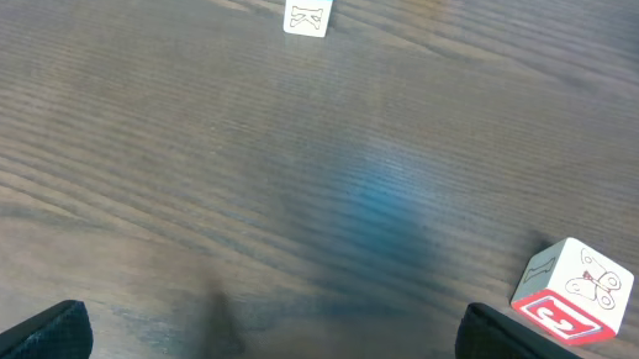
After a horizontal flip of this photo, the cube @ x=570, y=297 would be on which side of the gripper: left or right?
left

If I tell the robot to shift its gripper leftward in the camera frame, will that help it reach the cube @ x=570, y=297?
no

